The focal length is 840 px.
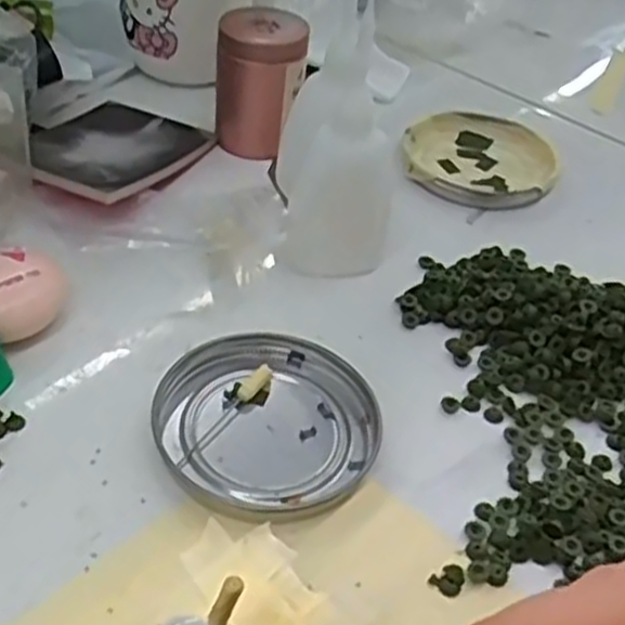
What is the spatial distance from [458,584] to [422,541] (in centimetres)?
1.8

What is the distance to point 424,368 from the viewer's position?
0.333 metres

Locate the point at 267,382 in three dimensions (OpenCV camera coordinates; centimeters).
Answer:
(-1.7, 2.7, 31.5)

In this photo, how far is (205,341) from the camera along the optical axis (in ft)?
1.085

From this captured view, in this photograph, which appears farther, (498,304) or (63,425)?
(498,304)

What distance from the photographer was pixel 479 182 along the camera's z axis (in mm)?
434

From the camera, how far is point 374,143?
1.104 feet

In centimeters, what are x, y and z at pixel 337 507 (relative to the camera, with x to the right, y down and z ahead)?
(0.8, 6.5, 28.2)

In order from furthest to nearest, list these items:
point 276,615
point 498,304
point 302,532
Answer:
1. point 498,304
2. point 302,532
3. point 276,615

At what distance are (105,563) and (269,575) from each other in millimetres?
63

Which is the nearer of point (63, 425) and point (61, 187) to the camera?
point (63, 425)

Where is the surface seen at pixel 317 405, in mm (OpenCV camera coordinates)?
(2, 35, 311)

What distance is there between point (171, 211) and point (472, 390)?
15.7 cm

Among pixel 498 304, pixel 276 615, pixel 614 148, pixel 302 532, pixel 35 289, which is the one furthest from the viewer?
pixel 614 148

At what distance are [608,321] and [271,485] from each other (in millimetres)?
155

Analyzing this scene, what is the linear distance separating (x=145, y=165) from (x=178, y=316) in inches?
3.62

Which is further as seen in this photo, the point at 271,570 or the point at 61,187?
the point at 61,187

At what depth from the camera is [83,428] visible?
293mm

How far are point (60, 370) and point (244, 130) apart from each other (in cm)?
17.3

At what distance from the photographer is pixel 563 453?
307 millimetres

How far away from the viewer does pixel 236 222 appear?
36.5cm

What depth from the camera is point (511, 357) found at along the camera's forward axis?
33.5 centimetres

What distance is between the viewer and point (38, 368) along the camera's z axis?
31.3 cm
